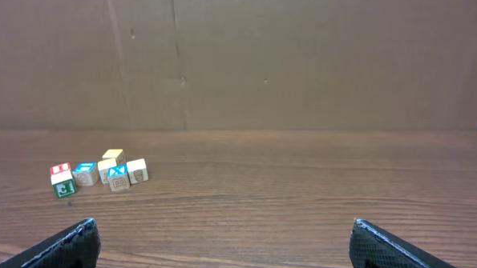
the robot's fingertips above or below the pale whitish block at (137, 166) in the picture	below
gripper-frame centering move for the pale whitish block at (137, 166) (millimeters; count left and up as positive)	+148, -158
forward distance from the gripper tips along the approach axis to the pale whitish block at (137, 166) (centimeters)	31.2
